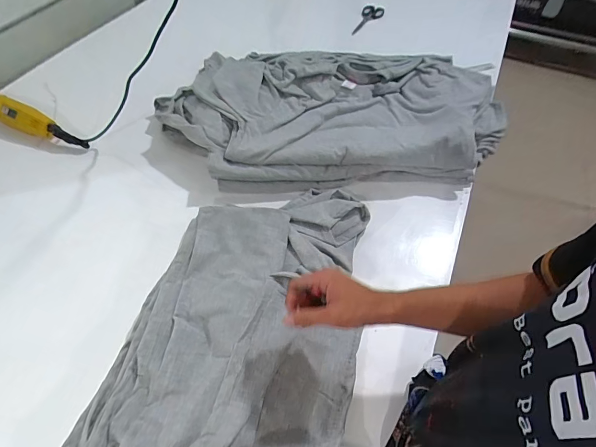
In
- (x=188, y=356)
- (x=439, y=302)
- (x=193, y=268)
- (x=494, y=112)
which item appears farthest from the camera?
(x=494, y=112)

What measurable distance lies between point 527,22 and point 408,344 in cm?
207.3

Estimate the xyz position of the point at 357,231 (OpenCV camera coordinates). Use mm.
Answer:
(117, 15, 714)

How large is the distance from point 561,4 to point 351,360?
238.0 cm

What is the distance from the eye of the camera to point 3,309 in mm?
668

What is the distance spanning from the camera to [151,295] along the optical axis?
23.90 inches

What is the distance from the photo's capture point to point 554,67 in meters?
2.09

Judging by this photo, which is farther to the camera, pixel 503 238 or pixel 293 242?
pixel 503 238

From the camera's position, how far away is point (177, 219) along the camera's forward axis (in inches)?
29.70

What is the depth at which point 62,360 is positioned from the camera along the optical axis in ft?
1.98

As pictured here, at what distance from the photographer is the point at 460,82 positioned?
2.716ft

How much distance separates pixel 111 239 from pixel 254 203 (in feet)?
0.99

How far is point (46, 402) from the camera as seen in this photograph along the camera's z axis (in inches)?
22.16

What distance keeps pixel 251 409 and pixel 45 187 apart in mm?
693

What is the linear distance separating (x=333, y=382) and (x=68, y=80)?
39.29 inches

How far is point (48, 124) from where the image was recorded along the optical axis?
0.86 m

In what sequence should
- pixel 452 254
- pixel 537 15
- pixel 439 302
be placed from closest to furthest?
1. pixel 439 302
2. pixel 452 254
3. pixel 537 15

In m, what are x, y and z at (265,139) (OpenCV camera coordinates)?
(-0.068, -0.178, 0.773)

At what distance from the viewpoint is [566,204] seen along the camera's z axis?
1.83 meters

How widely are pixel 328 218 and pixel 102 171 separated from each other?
1.766 feet

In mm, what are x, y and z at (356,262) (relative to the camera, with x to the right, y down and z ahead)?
(112, 73, 691)

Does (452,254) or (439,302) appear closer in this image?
(439,302)

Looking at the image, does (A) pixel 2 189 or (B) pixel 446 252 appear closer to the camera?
(B) pixel 446 252
